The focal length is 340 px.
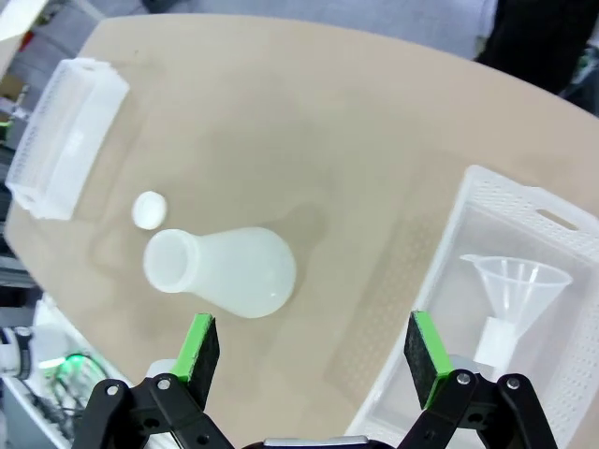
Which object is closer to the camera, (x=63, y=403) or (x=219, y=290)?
(x=219, y=290)

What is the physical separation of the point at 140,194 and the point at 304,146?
257 millimetres

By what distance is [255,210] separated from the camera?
0.409 meters

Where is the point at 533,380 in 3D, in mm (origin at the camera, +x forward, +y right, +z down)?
(284, 254, 166)

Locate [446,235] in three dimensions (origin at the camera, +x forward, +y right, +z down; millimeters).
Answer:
(276, 125, 5)

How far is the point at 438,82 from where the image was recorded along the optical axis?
374mm

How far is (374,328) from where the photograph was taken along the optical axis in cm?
34.8

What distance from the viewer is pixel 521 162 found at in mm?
331

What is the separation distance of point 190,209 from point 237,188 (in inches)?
2.88

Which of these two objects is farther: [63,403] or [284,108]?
[63,403]

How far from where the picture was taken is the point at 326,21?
143.7 centimetres

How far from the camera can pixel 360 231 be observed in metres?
0.371

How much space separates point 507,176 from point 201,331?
1.178ft

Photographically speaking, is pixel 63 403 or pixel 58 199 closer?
pixel 58 199

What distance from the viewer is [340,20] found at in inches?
55.70

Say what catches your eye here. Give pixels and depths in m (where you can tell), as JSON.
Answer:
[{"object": "small white round cap", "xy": [150, 209], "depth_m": 0.448}, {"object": "translucent white conical flask", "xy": [229, 270], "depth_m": 0.273}, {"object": "white mesh basket", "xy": [66, 131]}, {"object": "clear funnel", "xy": [519, 282]}]

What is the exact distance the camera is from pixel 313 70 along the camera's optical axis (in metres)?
0.423

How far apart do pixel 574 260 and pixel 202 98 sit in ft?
1.764
